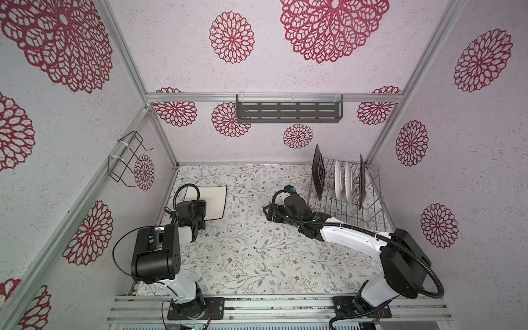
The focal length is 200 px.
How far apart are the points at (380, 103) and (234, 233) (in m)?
0.942
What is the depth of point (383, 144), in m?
1.140
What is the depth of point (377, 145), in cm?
115.1
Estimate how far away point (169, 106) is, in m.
0.988
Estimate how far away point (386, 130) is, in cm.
107.2
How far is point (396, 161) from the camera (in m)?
1.031
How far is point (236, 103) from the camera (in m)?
0.909
